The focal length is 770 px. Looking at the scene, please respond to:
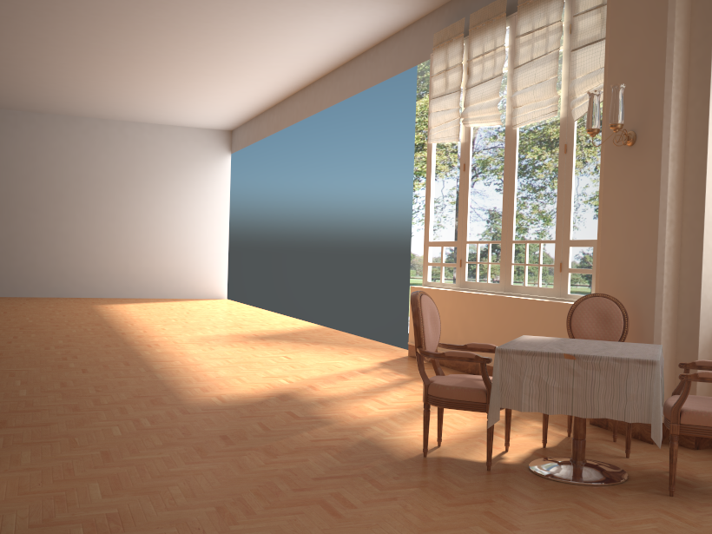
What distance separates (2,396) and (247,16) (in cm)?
564

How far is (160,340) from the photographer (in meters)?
9.48

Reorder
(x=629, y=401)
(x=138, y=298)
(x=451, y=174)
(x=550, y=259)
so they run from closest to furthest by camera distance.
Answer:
(x=629, y=401) < (x=550, y=259) < (x=451, y=174) < (x=138, y=298)

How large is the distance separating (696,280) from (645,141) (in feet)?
3.12

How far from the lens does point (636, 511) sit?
349cm

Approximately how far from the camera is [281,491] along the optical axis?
11.9 feet

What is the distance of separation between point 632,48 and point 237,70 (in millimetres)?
8233

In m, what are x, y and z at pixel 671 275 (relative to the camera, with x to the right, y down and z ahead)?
(1.98, 0.05, 4.84)

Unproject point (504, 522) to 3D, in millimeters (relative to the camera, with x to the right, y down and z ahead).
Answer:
(634, 1094, 3286)

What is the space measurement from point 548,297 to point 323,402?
222 cm

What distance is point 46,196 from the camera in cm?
1679

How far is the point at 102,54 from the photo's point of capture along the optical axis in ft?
37.7

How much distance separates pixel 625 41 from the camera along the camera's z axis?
203 inches

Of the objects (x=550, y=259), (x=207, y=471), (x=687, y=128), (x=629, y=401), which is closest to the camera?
(x=629, y=401)

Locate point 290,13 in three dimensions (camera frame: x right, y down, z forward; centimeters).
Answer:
(-79, -304, 926)

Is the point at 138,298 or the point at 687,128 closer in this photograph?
the point at 687,128

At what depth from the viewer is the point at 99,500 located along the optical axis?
3.39m

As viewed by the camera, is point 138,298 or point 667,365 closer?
point 667,365

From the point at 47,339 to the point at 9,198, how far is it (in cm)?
845

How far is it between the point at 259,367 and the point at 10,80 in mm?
8937

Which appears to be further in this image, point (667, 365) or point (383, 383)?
point (383, 383)

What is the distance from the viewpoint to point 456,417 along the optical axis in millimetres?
5456

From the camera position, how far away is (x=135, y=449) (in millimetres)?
4286
